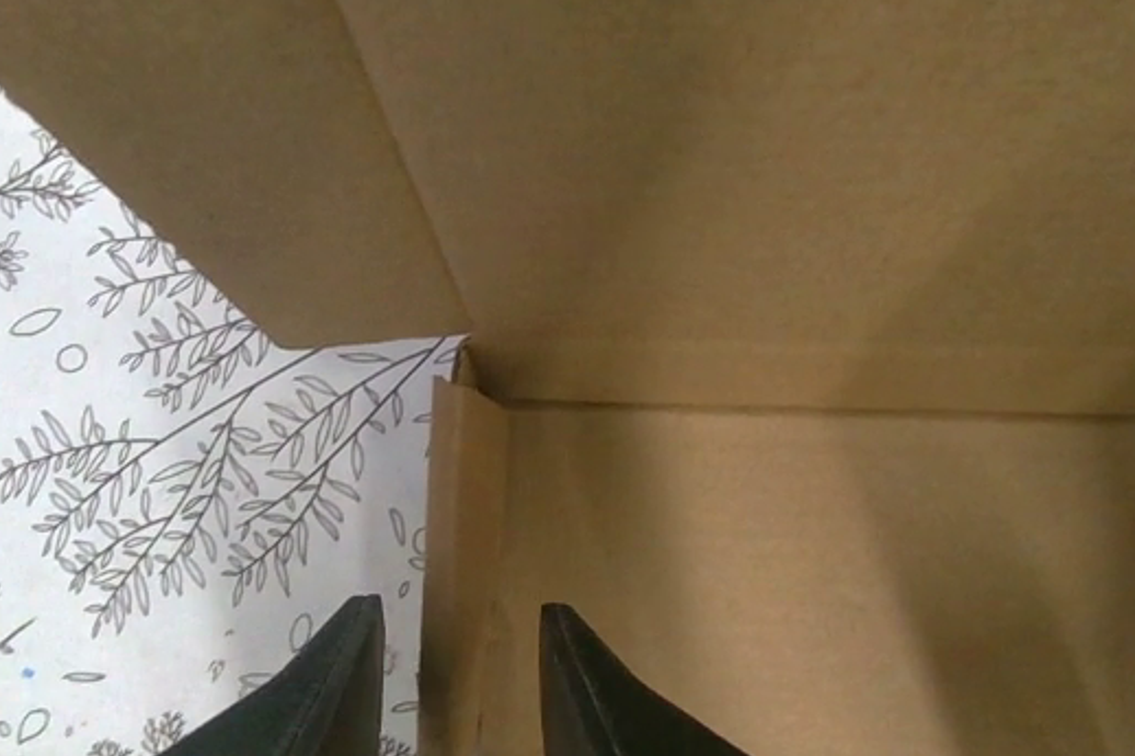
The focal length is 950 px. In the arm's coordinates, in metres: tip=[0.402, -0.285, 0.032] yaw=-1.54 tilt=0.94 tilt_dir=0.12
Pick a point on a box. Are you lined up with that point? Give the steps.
Box: pixel (903, 255)
Spot straight below the gripper: (467, 624)
Offset right in the image ≈ 0.054 m
Offset up in the image ≈ 0.043 m
Image right, in the arm's axes = (cos(yaw), sin(yaw)) = (cos(-1.54), sin(-1.54)) = (0.031, -1.000)
Image up, in the arm's axes = (-sin(yaw), cos(yaw)) = (1.000, 0.031)
Move = offset right × image right + offset up × image up = 0.054 × (0.031, -1.000) + 0.043 × (1.000, 0.031) = (0.045, -0.053) m
Goal = tip + move = (0.402, -0.285) + (0.045, -0.053) = (0.447, -0.338) m
Distance to move = √(0.045² + (-0.053)²) = 0.070 m
Lined up (within 0.02 m)? 0.070 ≥ 0.02, so no
